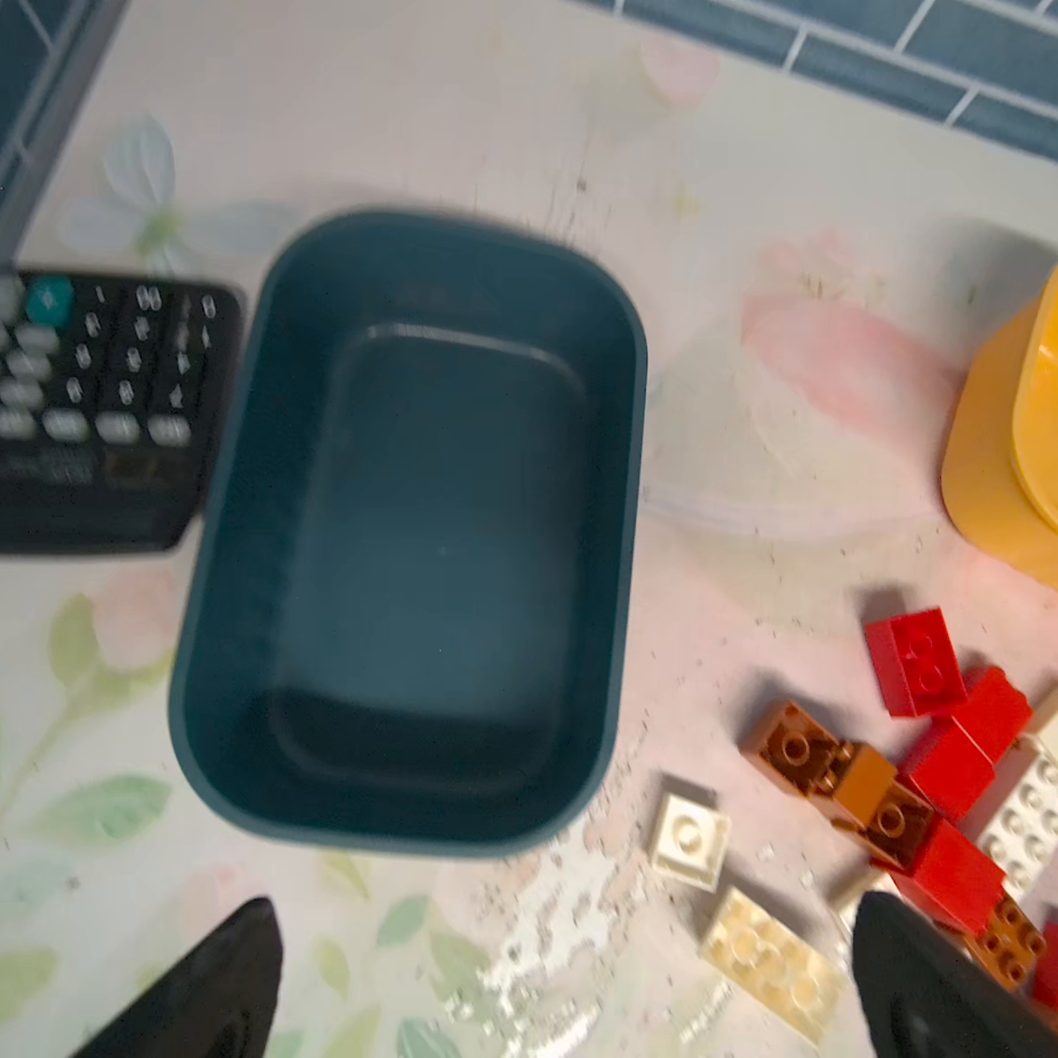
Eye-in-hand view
If the square white brick seen at column 689, row 835 and the black calculator were swept leftward together in the camera's view, which of the square white brick seen at column 689, row 835 or the black calculator would be at the back, liable to be bumped from behind?
the square white brick

To shift a digital zoom from framing the square white brick seen at column 689, row 835 to framing the black calculator, which horizontal direction must the view pan in the image, right or left?
left

Sliding a ruler held flat across the picture from its top edge downward, which of the black calculator or the square white brick seen at column 689, row 835 does the ruler reach first?
the black calculator

